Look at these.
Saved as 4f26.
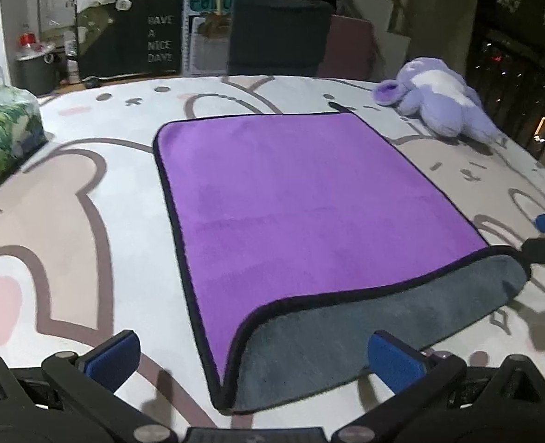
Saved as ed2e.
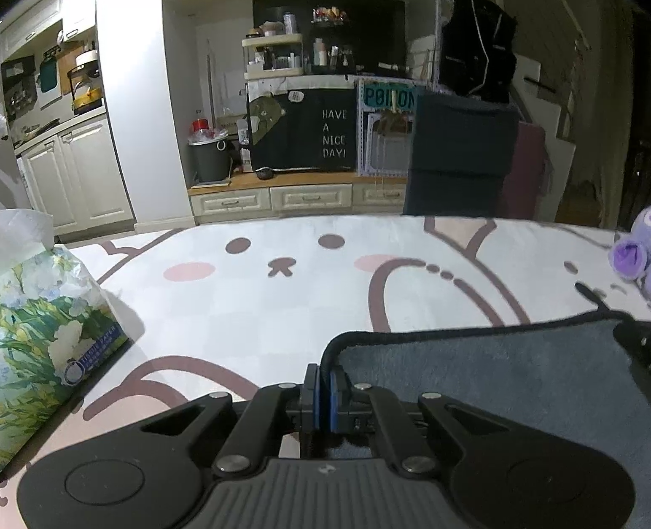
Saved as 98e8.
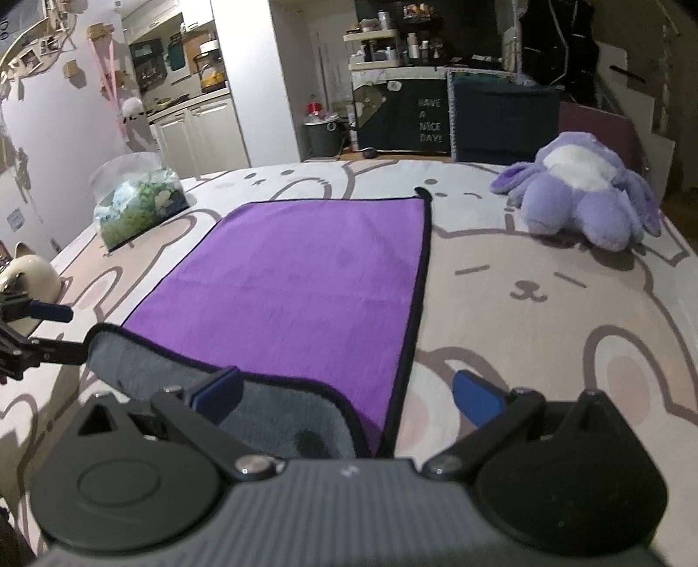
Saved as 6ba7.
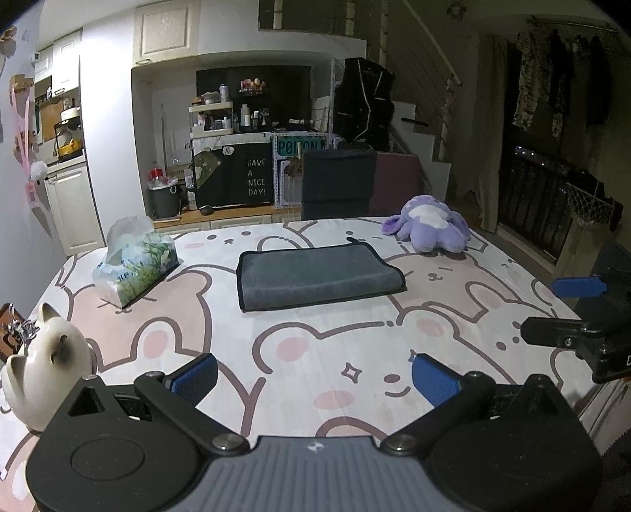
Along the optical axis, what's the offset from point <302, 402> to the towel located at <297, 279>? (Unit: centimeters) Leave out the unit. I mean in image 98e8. 12.9
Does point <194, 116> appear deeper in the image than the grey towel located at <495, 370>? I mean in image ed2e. Yes
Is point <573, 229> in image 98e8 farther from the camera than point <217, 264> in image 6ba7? No
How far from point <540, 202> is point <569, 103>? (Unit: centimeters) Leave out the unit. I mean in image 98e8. 155.9
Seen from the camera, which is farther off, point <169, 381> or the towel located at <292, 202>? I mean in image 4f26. towel located at <292, 202>
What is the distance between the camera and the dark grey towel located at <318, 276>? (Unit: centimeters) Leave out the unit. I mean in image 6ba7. 54.9
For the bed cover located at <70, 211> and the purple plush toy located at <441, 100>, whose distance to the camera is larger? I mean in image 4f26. purple plush toy
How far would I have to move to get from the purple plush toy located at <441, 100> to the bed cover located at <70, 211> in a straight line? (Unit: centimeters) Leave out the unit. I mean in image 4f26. 52.6
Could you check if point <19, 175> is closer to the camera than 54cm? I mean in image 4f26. Yes
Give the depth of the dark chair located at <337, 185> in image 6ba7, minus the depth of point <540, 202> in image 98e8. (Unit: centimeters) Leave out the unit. 109.4
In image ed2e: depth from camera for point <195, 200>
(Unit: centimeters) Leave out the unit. 181.5
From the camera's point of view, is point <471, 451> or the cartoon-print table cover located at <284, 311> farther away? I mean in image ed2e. cartoon-print table cover located at <284, 311>
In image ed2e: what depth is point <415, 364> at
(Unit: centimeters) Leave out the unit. 17.1
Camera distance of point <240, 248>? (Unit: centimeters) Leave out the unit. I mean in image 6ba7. 65.6
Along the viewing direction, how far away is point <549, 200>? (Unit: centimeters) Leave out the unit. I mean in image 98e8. 28.2
